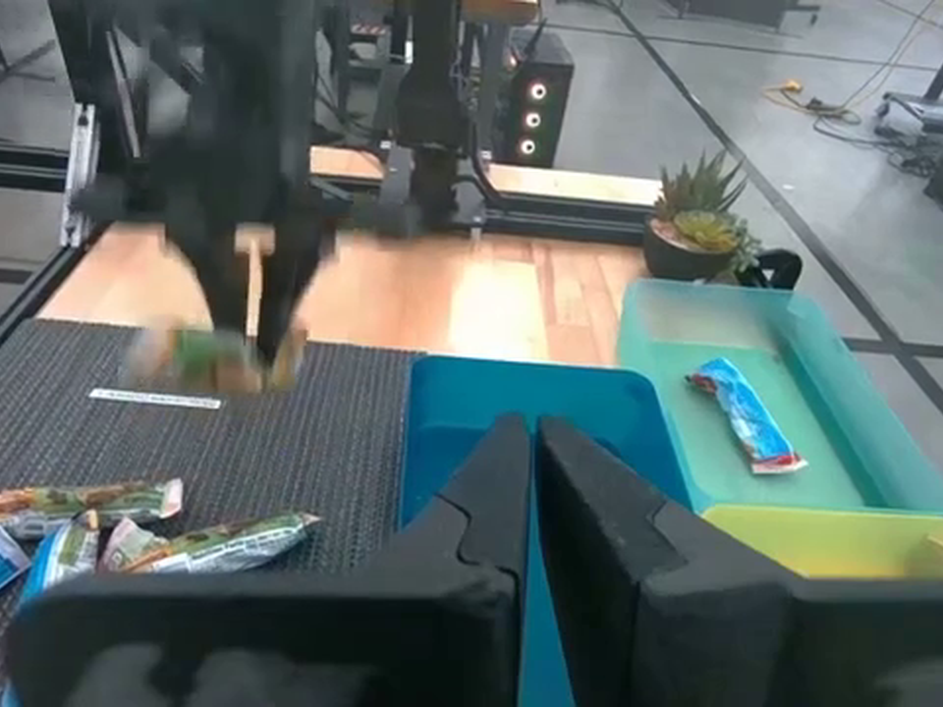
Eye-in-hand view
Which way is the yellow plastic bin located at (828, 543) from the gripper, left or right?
right
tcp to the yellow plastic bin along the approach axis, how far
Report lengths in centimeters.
25.6 cm
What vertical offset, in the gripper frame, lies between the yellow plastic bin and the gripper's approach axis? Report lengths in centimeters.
21.4 cm down
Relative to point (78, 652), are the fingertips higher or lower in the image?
higher
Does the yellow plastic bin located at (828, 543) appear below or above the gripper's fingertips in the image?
below
